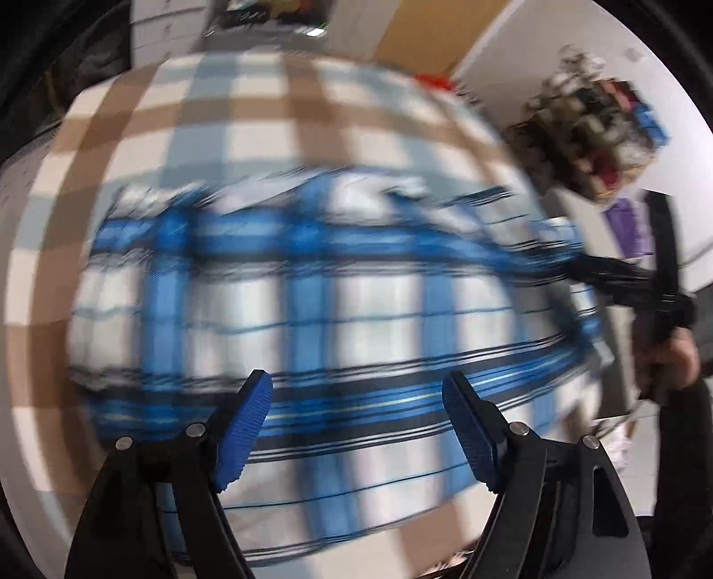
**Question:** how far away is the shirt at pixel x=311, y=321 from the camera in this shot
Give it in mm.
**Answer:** 147 mm

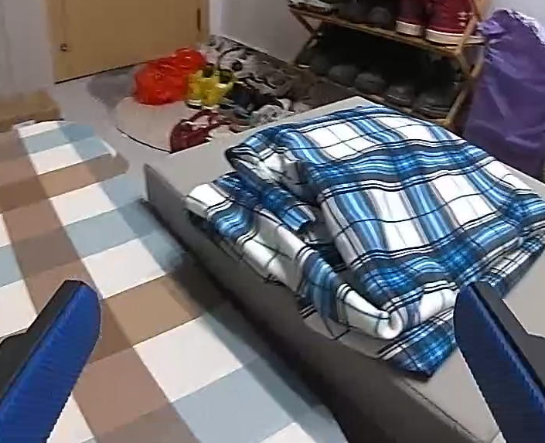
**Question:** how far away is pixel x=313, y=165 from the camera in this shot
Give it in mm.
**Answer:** 322 mm

